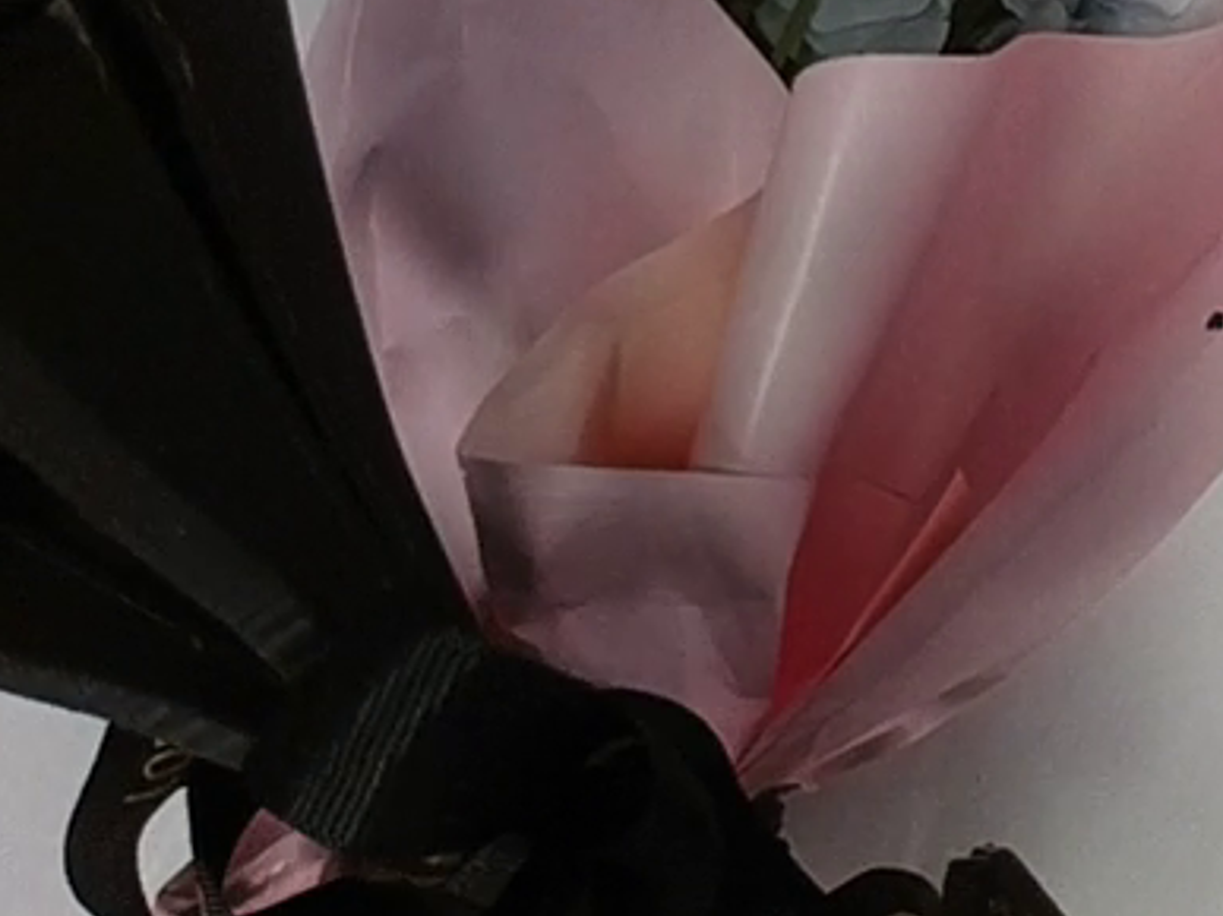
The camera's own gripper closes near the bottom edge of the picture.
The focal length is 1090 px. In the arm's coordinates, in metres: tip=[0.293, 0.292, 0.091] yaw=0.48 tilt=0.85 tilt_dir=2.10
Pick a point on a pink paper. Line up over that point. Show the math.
Pink paper: at (810, 393)
Going straight down, the gripper lands at: (790, 892)
Error right in the image ~ 0.003 m
Error up in the image ~ 0.058 m
Image right, in the arm's axes = (cos(yaw), sin(yaw)) = (cos(0.48), sin(0.48)) = (0.887, 0.462)
Image up, in the arm's axes = (-sin(yaw), cos(yaw)) = (-0.462, 0.887)
Move = error right * image right + error up * image up = 0.003 * (0.887, 0.462) + 0.058 * (-0.462, 0.887) = (-0.024, 0.053) m
New position = tip + move = (0.293, 0.292) + (-0.024, 0.053) = (0.269, 0.345) m
Length of the move = sqrt((-0.024)**2 + 0.053**2) = 0.058 m
Lined up before moving (within 0.02 m)? 0.058 >= 0.02, so no
